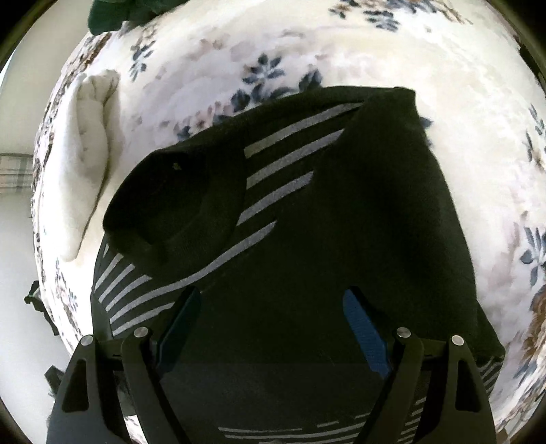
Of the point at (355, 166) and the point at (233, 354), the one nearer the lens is the point at (355, 166).
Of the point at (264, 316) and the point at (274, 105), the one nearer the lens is the point at (274, 105).
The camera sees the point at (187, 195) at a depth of 0.16 meters.
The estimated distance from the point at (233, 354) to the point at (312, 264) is 0.11 meters.
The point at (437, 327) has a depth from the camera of 0.11 meters.
